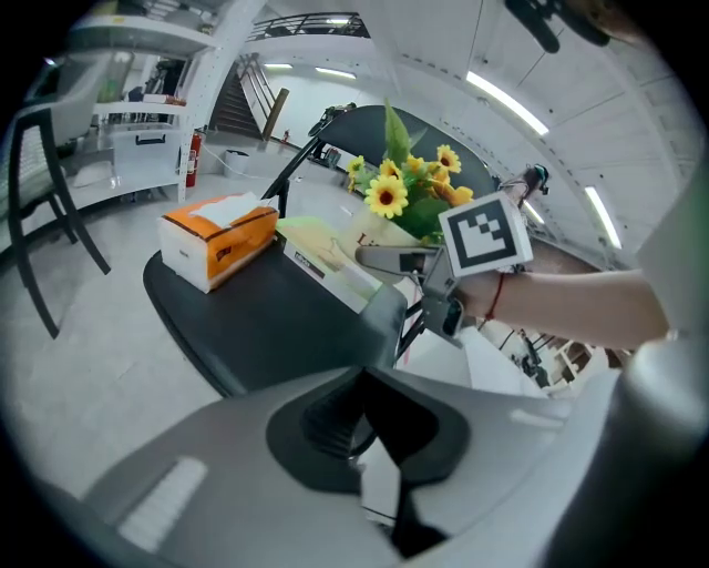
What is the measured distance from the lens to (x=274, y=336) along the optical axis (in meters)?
0.175

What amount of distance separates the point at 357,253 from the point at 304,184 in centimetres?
264.2

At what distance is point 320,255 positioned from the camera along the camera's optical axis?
28.3 centimetres

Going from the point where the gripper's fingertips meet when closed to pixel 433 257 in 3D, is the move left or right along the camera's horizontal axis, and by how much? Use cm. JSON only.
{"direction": "right", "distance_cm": 7.1}

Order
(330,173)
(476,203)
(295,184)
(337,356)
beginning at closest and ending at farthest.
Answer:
(476,203), (337,356), (295,184), (330,173)

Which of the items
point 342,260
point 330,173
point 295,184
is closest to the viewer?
point 342,260

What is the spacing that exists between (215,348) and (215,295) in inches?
2.69

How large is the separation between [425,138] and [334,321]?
1.439 ft

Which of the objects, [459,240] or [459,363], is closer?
[459,240]

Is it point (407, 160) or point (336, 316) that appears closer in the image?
point (407, 160)

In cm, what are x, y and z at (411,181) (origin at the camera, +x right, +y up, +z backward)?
(5.5, 10.8, -15.7)

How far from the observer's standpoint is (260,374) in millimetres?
139

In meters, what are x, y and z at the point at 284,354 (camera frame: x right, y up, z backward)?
(-0.083, -0.079, -0.167)

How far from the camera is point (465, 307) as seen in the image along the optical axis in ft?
0.568

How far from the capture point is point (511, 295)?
136 millimetres

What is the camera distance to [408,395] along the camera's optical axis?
6.7 centimetres

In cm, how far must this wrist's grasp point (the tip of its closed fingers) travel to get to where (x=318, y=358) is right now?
10.1

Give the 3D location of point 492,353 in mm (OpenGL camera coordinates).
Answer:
(379, -201, -383)

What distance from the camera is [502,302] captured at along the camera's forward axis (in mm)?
143

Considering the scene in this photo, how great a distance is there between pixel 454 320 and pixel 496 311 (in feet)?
0.160

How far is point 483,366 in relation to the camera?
0.307 metres

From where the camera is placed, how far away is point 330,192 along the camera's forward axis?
2.632 m

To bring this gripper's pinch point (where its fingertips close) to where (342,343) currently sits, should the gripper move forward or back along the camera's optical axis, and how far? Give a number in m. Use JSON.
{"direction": "forward", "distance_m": 0.110}

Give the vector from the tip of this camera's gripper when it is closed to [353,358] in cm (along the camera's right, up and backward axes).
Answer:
(-1.6, -4.8, -10.1)

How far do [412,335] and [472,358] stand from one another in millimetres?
158

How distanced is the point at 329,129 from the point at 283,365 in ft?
1.559

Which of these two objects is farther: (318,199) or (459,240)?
(318,199)
